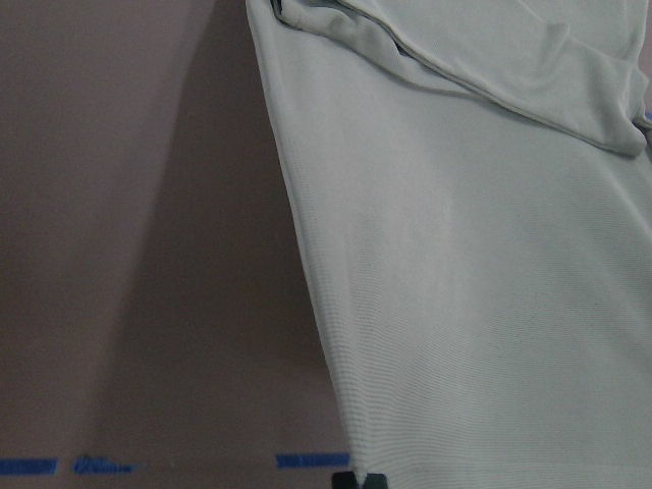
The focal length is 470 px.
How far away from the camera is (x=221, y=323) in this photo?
0.322m

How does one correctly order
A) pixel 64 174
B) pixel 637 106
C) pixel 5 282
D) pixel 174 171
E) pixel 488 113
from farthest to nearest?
1. pixel 637 106
2. pixel 488 113
3. pixel 174 171
4. pixel 64 174
5. pixel 5 282

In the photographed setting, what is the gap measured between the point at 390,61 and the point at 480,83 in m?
0.088

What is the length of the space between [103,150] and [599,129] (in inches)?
17.02

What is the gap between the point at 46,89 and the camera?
12.27 inches

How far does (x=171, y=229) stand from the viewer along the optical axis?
323 millimetres

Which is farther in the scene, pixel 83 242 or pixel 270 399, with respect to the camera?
pixel 270 399

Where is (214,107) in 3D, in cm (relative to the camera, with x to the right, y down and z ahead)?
(-8.3, -10.4, 35.2)

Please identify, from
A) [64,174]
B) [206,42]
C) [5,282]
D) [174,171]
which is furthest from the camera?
[206,42]

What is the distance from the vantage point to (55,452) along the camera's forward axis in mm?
272

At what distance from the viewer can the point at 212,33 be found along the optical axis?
0.363 m

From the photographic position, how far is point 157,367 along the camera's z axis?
0.991ft

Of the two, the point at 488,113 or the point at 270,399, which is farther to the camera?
the point at 488,113

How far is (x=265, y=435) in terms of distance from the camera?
31.8 cm

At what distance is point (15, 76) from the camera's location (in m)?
0.306

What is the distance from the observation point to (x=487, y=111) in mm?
408

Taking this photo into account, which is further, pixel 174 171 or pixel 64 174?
pixel 174 171

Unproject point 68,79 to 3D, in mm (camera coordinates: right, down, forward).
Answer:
(-174, -113, 318)

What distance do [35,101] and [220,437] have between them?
250 mm

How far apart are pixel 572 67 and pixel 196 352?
42.7 centimetres

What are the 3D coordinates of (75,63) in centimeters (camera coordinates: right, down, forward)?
(-17.1, -12.5, 32.2)

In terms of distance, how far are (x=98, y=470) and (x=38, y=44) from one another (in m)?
0.276

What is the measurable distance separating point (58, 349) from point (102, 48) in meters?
0.206
